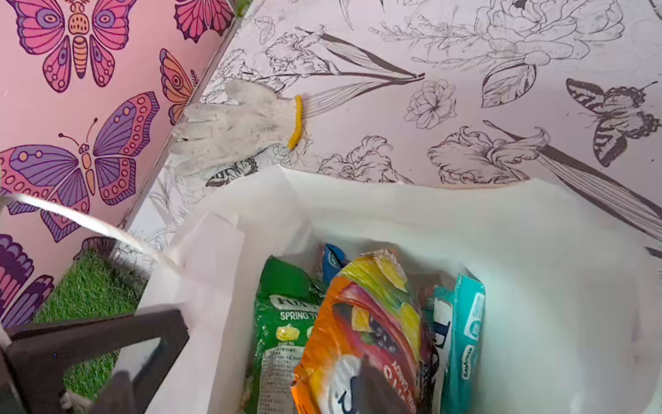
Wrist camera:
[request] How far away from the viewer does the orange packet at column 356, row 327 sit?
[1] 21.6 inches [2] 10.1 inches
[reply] 2
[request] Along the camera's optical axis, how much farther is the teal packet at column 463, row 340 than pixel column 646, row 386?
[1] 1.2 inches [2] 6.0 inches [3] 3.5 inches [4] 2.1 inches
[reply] 2
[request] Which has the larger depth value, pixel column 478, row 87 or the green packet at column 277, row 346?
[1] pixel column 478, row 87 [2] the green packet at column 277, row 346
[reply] 1
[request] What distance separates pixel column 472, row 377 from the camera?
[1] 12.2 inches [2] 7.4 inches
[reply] 1
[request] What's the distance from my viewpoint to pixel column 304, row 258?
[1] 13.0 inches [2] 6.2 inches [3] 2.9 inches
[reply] 1
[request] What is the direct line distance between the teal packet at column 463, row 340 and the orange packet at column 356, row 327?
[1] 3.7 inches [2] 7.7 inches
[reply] 1
